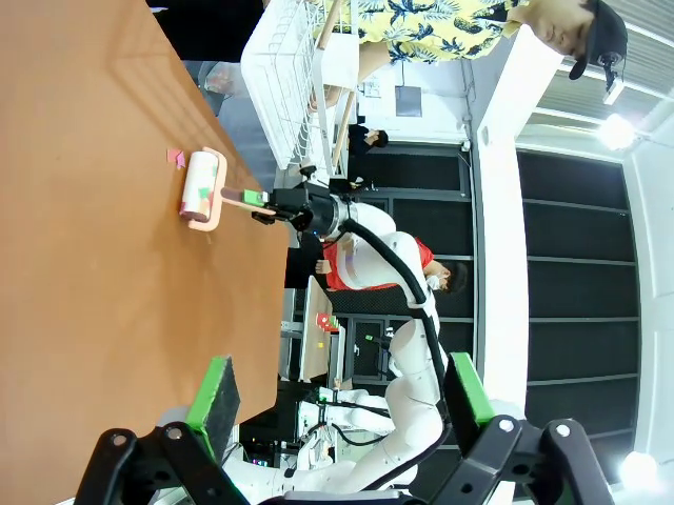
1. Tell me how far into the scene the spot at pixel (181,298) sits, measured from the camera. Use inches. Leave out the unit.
21.9
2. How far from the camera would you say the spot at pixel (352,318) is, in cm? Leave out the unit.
323.4
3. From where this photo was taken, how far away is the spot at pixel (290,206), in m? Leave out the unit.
0.616
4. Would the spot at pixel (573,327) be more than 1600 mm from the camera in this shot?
yes
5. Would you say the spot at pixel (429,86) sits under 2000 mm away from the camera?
no
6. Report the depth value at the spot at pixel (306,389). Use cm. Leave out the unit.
173.7
